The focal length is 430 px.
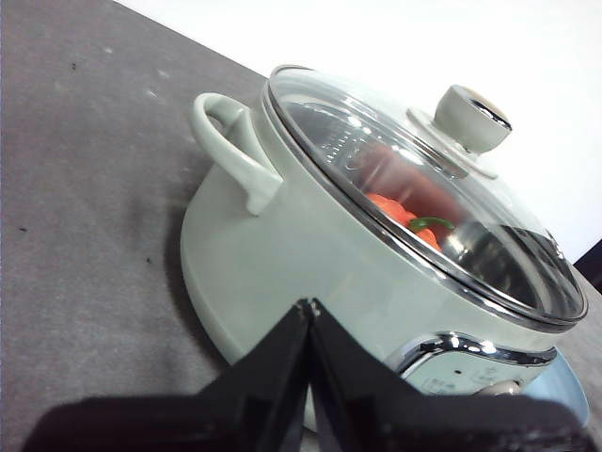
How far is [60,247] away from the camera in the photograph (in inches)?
10.08

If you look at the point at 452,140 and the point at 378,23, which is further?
the point at 378,23

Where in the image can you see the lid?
(423,198)

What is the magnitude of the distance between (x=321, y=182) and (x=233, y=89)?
0.484 meters

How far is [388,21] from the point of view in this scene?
74.4cm

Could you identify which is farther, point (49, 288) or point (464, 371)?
point (49, 288)

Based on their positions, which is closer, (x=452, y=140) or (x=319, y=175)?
(x=319, y=175)

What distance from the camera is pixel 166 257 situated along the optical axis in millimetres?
297

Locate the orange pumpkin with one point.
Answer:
[403,215]

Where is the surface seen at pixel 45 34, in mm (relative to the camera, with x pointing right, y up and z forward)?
(-270, 198, 441)

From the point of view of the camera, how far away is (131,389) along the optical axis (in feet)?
0.709

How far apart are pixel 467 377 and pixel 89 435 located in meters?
0.183

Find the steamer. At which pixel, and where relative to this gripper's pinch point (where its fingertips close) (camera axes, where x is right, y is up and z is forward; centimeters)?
(301,255), offset (-0.3, 1.3, 6.5)

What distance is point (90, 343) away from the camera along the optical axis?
22.2cm

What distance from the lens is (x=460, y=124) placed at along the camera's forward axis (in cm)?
24.6

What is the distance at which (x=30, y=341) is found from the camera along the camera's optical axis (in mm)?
206

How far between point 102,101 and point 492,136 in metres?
0.345

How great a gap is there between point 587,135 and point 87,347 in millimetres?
1065

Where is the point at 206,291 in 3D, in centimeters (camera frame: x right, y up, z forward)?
(-5.6, -3.6, 23.6)

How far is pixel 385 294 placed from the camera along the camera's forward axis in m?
0.185
